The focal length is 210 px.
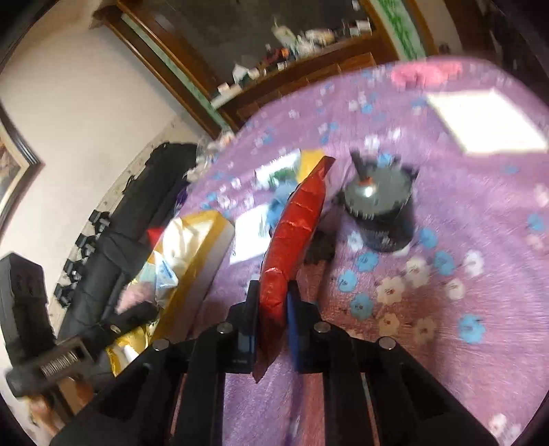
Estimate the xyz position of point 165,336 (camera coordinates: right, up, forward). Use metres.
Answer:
(-0.130, -0.128, 0.208)

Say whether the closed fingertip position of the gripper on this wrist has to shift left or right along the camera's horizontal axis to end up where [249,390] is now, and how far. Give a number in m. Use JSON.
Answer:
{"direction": "left", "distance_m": 0.022}

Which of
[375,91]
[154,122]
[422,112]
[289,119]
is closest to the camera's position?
[422,112]

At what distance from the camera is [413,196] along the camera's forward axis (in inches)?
7.15

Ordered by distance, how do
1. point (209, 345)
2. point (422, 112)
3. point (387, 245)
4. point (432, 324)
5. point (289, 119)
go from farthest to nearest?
point (289, 119) → point (422, 112) → point (387, 245) → point (432, 324) → point (209, 345)

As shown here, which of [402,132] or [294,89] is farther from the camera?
[294,89]

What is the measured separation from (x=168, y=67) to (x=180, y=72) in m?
0.15

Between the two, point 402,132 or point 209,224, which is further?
point 209,224

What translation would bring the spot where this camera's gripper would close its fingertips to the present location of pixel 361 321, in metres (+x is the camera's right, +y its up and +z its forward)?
(0.069, -0.036, 0.018)

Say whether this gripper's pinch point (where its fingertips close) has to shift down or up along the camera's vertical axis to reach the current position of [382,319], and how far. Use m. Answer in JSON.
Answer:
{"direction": "down", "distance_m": 0.033}

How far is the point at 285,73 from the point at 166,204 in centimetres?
109.6

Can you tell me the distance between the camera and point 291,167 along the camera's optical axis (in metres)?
0.31

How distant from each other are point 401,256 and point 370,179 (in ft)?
0.24

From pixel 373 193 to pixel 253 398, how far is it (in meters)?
0.20

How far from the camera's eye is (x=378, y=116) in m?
0.30

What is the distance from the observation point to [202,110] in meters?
1.50

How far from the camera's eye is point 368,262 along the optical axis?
174mm

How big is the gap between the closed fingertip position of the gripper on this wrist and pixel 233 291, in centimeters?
13.3

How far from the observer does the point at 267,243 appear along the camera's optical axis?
0.847 feet

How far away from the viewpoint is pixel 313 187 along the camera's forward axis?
0.447 feet

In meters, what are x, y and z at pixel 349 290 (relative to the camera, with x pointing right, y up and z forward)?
(0.066, -0.052, 0.168)

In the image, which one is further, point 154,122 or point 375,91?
point 154,122

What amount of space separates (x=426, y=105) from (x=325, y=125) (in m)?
0.21

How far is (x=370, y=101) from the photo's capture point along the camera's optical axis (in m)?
0.35

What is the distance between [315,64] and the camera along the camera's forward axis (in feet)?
2.85

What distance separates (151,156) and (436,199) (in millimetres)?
1687

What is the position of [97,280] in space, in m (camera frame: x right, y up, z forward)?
(-1.001, -0.283, 0.866)
